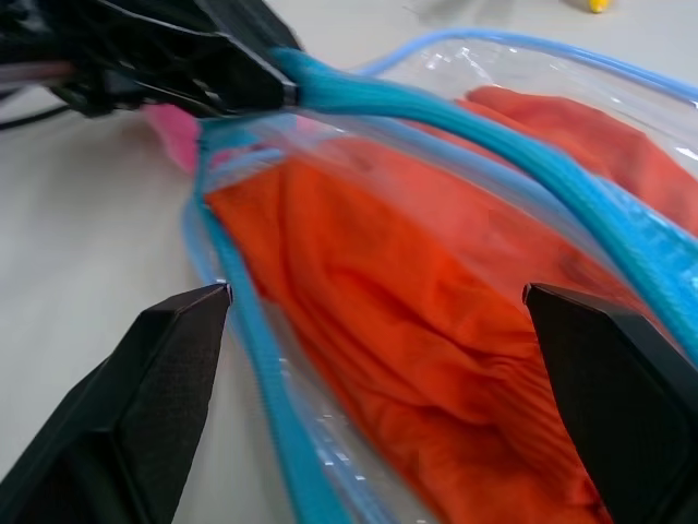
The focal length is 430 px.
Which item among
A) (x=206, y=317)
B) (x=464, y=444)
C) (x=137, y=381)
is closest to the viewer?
(x=137, y=381)

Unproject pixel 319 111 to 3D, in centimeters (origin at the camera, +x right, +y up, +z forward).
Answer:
(-0.6, 3.5, 10.1)

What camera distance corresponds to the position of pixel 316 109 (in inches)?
3.94

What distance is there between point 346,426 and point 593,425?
79mm

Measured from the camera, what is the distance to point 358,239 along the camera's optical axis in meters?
0.146

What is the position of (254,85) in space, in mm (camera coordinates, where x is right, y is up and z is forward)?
(-20, 39, 96)

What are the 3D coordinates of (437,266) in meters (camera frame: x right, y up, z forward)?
(0.031, -0.002, 0.142)

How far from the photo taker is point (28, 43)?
4.26 inches

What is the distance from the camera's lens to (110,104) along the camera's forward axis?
0.127 metres

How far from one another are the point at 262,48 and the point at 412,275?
8.0cm

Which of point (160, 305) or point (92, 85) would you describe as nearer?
point (160, 305)

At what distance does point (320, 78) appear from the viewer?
95 mm

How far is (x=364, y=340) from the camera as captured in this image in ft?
0.440

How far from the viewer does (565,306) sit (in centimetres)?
8.5

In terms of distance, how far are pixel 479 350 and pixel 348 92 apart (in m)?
0.082

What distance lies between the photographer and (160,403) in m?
0.066

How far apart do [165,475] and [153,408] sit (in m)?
0.012

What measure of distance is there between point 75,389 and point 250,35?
7.7cm

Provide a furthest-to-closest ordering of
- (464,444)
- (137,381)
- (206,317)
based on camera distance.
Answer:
(464,444) > (206,317) > (137,381)

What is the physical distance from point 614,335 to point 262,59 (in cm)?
8.6

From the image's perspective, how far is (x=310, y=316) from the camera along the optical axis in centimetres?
14.3

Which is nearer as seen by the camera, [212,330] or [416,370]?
[212,330]

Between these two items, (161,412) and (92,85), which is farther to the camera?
(92,85)
